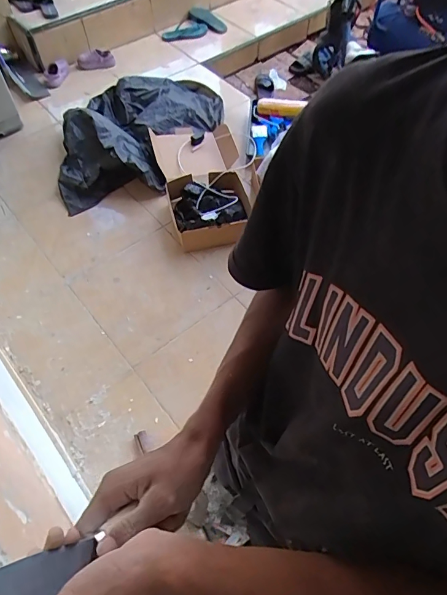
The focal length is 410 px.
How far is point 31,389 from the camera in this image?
1.197 meters

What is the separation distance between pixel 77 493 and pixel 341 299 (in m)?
0.927

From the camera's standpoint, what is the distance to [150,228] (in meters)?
1.513

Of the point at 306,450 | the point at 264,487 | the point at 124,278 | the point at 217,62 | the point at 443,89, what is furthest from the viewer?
the point at 217,62

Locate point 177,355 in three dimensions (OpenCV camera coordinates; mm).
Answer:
(-141, 179, 1266)

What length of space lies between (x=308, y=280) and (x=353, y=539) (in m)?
0.189

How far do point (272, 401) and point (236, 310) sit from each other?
94.9 cm

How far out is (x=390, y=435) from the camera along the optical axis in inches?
9.82

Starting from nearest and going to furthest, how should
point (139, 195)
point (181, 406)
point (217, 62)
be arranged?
point (181, 406)
point (139, 195)
point (217, 62)

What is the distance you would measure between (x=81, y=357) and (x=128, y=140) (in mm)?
887

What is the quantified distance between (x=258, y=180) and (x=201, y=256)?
0.383m

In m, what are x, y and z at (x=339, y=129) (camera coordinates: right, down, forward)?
(0.069, -0.100, 0.244)

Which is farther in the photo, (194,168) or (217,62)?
(217,62)

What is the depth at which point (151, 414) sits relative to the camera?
116.2cm

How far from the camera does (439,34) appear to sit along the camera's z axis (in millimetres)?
2158

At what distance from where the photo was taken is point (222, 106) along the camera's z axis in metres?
1.918

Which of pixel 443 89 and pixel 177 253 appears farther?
pixel 177 253

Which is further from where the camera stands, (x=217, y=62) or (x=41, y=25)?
(x=217, y=62)

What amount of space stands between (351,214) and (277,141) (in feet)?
5.140

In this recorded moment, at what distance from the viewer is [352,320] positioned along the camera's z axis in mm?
262

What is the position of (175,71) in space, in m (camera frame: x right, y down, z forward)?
(-0.261, -1.242, 2.257)

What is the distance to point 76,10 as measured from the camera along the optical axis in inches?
84.04

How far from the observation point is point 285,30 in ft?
8.056
